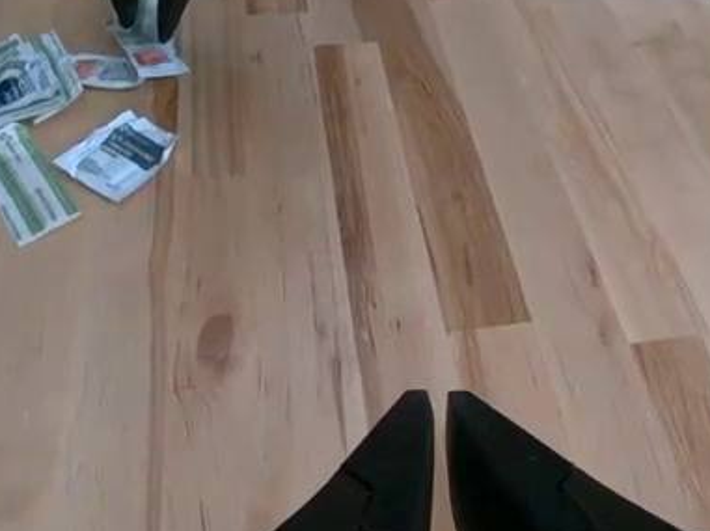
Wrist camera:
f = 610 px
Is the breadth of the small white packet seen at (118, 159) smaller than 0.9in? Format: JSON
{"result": false}

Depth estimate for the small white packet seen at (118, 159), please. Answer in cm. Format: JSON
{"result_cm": 34}

